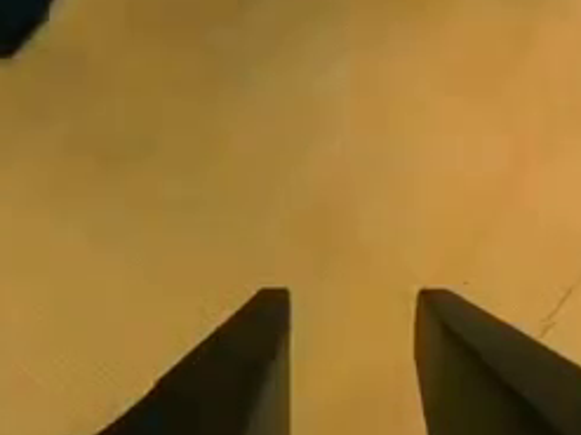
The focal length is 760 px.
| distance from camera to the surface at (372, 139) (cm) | 18.3 |
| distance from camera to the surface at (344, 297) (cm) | 17.4 |
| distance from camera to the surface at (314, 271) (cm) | 17.5 |
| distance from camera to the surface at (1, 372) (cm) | 16.9 |
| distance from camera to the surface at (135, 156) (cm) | 18.2 |
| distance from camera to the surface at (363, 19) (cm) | 19.0 |
